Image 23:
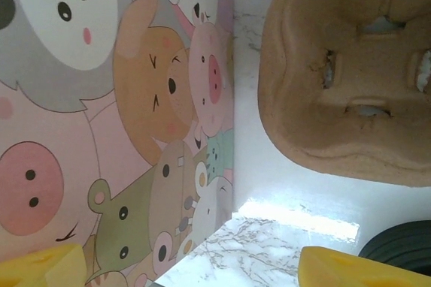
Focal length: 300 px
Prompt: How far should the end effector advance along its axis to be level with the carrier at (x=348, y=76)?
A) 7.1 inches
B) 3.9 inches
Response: B) 3.9 inches

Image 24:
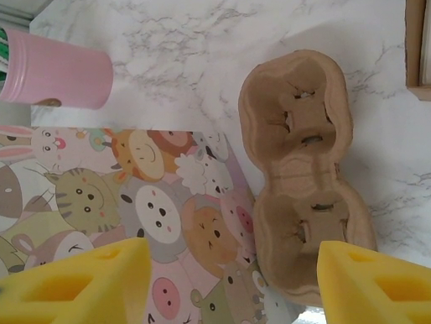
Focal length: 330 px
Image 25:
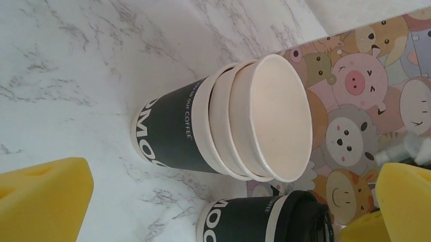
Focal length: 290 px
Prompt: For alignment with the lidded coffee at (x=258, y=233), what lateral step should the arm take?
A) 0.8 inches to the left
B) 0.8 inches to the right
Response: B) 0.8 inches to the right

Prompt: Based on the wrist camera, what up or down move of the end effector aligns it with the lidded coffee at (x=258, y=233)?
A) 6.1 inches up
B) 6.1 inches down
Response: B) 6.1 inches down

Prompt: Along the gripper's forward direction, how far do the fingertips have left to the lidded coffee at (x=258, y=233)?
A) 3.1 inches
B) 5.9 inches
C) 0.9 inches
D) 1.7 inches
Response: A) 3.1 inches

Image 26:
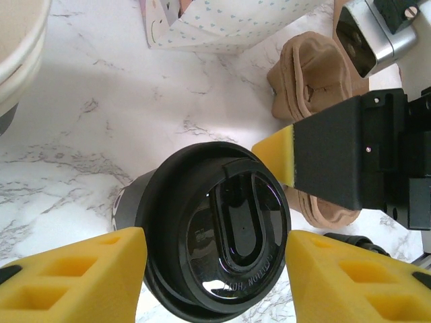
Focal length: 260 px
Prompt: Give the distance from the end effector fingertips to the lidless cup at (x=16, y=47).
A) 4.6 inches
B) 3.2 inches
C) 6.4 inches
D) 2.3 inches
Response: B) 3.2 inches

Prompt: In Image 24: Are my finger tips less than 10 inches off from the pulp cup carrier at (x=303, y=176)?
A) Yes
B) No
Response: A) Yes

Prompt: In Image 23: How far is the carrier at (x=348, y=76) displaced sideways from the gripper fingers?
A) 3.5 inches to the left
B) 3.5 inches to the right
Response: B) 3.5 inches to the right

